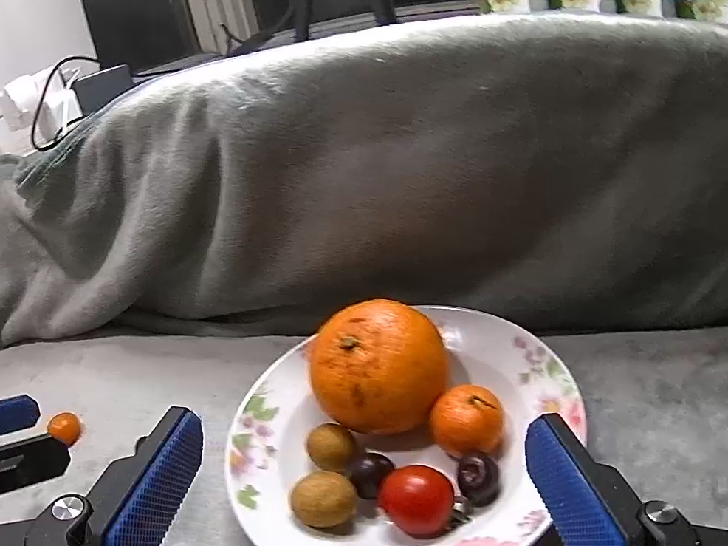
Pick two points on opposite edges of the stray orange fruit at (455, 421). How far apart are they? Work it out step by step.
Actual size ≈ 3.6 cm
Endpoints: (430, 425), (503, 414)
Size in the image = √((503 - 430)² + (425 - 414)²) = 74 px
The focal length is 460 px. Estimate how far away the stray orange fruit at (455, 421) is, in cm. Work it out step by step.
Distance = focal length · actual size / size in the image = 460 · 3.6 / 74 = 22.4 cm
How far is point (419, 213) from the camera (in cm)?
25.9
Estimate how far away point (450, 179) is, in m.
0.243
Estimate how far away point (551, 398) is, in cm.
21.3
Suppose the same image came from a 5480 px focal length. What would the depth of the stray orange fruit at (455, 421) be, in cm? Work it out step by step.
Distance = focal length · actual size / size in the image = 5480 · 3.6 / 74 = 266.6 cm
